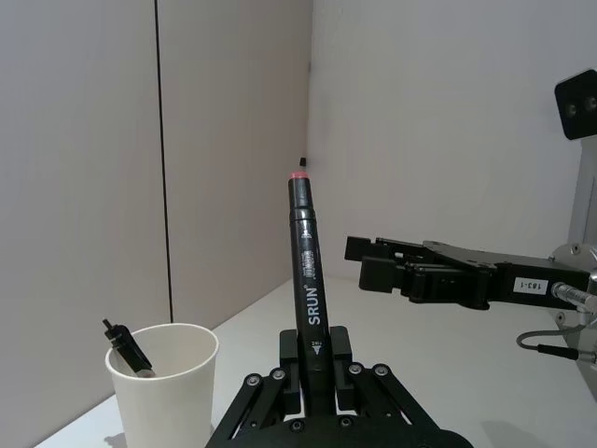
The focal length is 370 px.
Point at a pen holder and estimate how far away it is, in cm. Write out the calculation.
Pixel: (168, 383)
Edge pixels: (113, 385), (213, 385)
Size in the image = 213 - 113 = 100 px
Real size ≈ 7.4 cm
Distance = focal length × real size / size in the image = 370 × 7.4 / 100 = 27.4 cm
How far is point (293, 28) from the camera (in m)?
0.72
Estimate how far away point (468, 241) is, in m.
0.73
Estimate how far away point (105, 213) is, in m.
0.39
